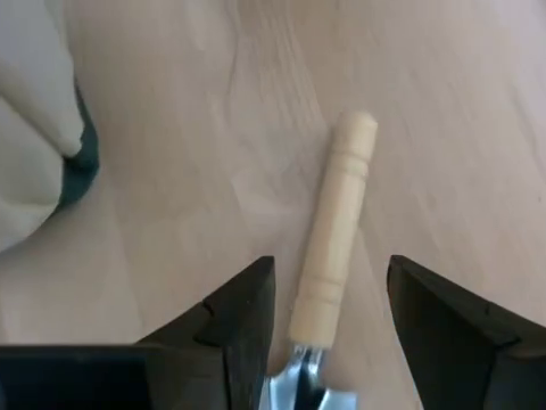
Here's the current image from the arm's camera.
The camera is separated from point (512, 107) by 7 inches.
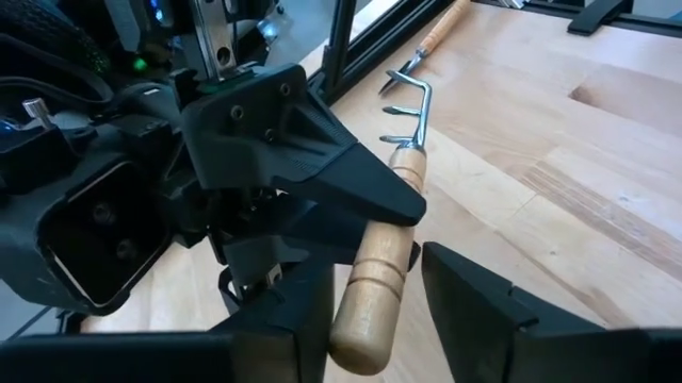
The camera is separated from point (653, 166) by 10 inches.
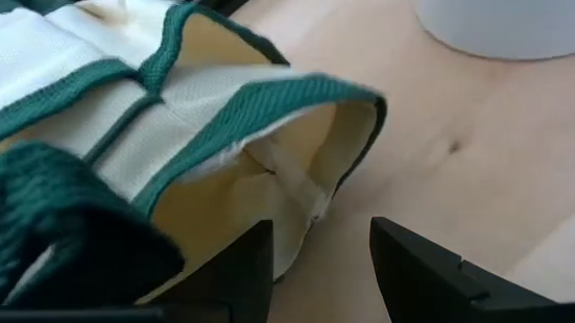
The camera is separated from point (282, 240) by 4 inches.
